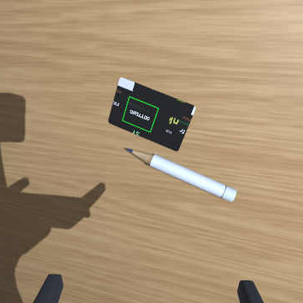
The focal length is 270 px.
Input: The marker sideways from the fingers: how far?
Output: Right 37 millimetres.
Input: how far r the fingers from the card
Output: 203 millimetres.
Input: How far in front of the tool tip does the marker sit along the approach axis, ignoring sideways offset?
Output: 172 millimetres.
